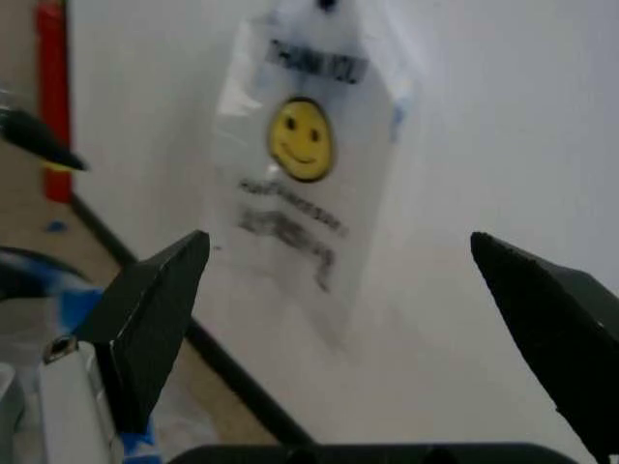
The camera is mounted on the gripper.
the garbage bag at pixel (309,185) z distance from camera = 43 cm.
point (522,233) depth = 32 cm.
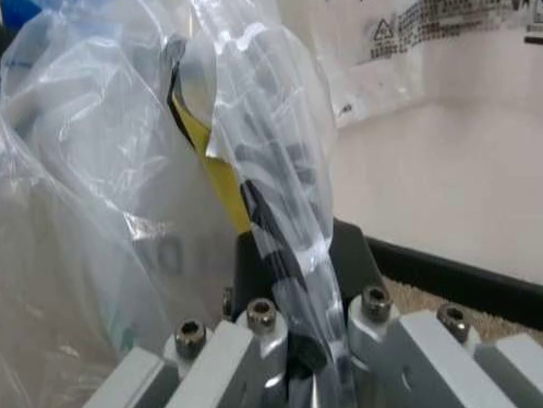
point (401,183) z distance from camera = 49 cm.
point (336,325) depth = 10 cm.
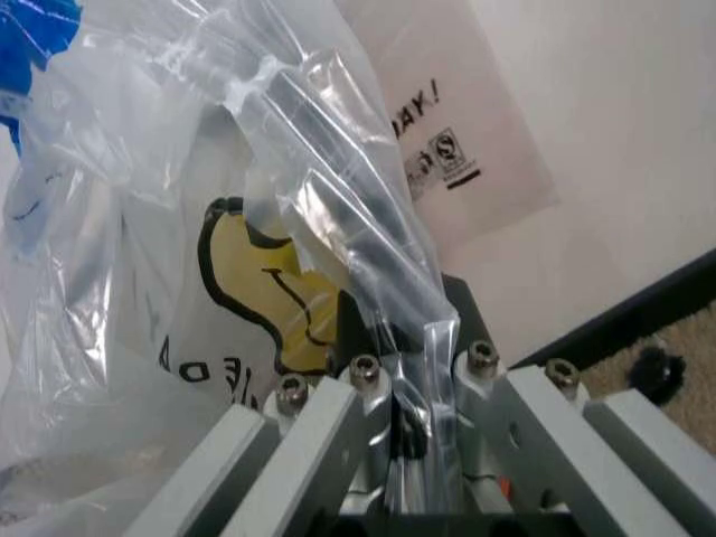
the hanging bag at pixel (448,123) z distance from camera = 31 cm.
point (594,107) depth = 32 cm.
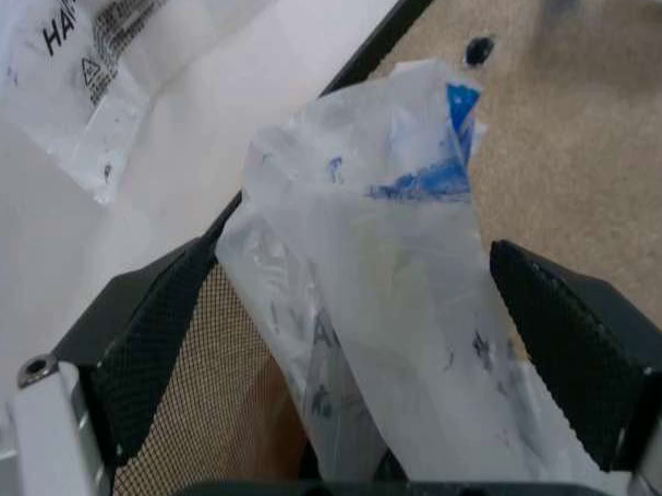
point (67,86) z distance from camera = 32 cm.
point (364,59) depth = 62 cm.
